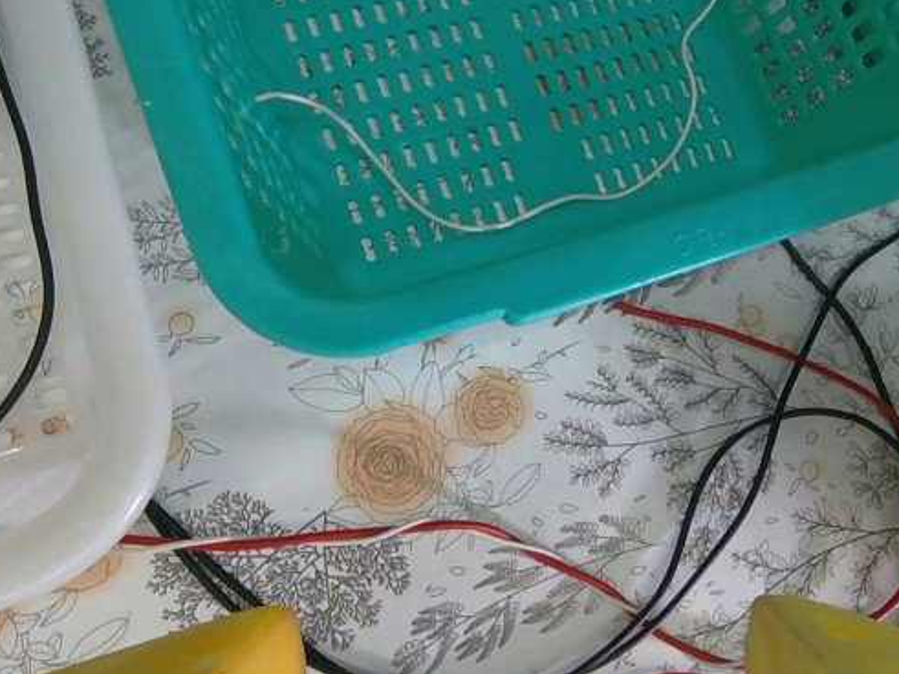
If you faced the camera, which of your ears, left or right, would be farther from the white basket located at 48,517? Left
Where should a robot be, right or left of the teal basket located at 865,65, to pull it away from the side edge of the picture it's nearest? Left
